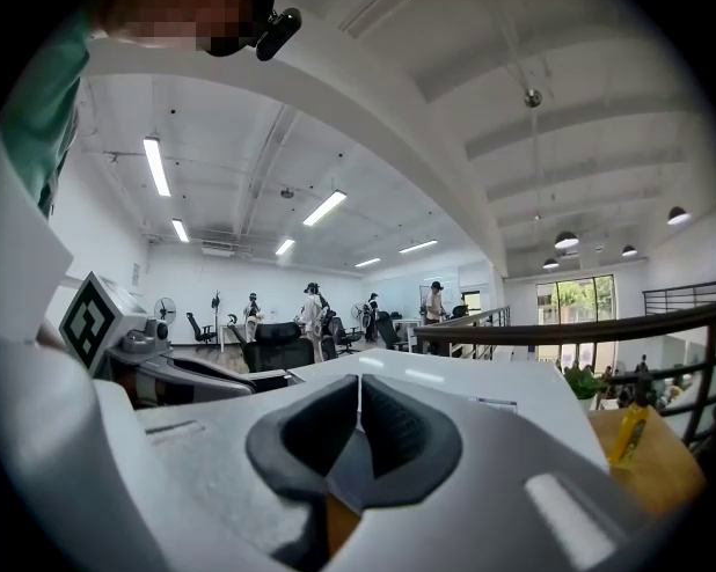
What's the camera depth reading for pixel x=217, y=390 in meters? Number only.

0.12

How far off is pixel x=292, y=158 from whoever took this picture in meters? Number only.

2.45

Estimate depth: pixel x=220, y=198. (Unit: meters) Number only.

3.10

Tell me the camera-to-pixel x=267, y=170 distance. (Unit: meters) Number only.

2.57

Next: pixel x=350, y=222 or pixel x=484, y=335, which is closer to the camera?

pixel x=484, y=335

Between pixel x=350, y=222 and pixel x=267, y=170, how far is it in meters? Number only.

2.30

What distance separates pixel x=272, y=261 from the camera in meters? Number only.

5.34

